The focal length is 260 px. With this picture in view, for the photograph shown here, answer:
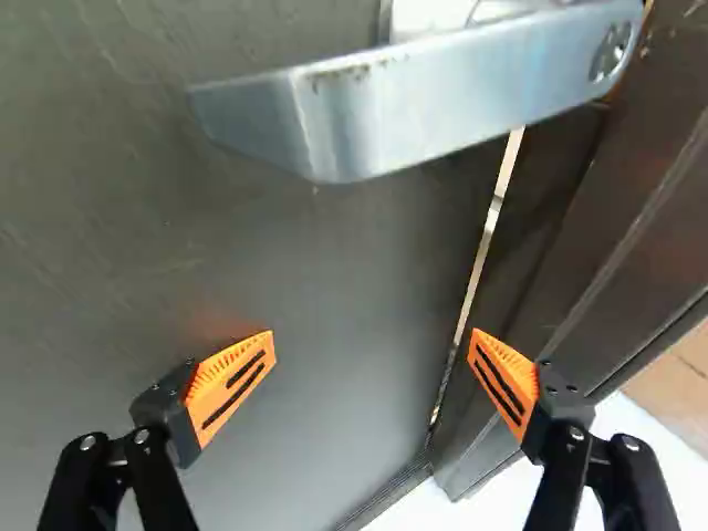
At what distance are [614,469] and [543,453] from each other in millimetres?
23

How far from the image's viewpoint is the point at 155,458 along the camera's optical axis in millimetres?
92

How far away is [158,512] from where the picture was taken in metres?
0.077

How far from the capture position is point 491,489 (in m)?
0.756

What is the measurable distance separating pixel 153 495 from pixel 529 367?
0.546 ft

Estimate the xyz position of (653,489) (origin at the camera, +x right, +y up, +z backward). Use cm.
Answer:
(9.5, -7.0, -8.1)

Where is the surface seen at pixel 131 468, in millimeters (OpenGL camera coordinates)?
(-84, -69, -92)

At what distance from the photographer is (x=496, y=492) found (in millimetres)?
749

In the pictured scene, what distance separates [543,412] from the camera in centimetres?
10.9

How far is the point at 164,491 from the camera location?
0.267 feet

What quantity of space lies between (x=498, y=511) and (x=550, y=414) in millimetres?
907

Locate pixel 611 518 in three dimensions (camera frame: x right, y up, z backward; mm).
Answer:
(88, -86, -88)

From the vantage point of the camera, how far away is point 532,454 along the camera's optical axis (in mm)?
114

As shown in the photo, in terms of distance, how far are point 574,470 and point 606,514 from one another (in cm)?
2.6

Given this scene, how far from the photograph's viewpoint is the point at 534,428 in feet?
0.370

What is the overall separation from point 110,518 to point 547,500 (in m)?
0.143

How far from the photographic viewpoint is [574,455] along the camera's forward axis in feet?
0.308
